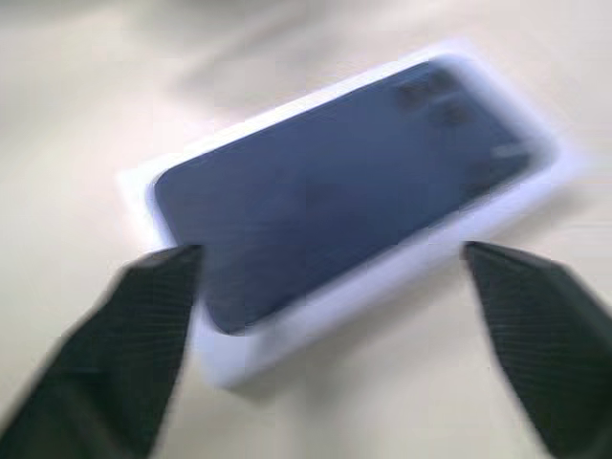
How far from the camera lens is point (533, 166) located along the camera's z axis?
0.153 metres

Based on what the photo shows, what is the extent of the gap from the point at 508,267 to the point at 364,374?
0.072m

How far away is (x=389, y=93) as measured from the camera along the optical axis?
0.552 feet

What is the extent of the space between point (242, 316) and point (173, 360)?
4.4 centimetres

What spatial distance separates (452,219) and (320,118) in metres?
0.068

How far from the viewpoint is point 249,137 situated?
0.513ft

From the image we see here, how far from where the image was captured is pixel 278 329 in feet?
0.408

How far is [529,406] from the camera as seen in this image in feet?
0.245

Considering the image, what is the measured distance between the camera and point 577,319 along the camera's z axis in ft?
0.208

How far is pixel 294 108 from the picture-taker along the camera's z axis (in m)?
0.168

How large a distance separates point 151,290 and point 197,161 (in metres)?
0.089

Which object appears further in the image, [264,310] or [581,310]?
[264,310]

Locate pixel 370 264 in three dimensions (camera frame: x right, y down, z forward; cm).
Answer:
(2.4, 1.2, 13.2)

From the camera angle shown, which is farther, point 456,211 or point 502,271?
point 456,211

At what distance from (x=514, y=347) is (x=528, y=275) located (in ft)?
0.054

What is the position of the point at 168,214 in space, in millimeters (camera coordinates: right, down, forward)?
(-49, -5, 139)

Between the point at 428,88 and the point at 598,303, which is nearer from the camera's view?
the point at 598,303

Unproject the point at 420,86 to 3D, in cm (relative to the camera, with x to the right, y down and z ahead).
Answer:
(5.4, -6.5, 17.0)

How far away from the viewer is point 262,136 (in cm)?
15.6

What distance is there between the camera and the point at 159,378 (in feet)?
0.237

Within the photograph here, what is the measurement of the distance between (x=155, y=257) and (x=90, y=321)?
2.3 centimetres
